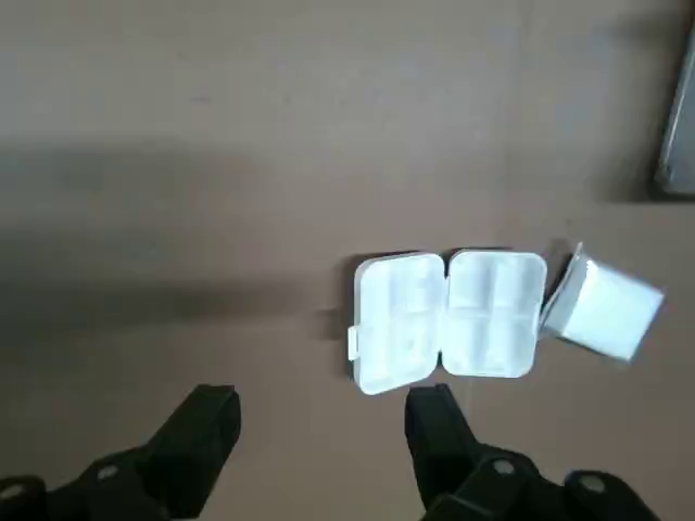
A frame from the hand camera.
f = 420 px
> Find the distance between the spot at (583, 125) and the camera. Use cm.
33.6 centimeters
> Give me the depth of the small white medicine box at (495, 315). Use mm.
351 millimeters
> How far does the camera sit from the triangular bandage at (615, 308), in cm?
37.2 centimeters
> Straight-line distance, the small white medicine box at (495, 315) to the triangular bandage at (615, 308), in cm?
11.7 centimeters
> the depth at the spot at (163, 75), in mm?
265 millimeters
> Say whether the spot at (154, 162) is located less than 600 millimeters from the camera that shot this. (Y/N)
Y
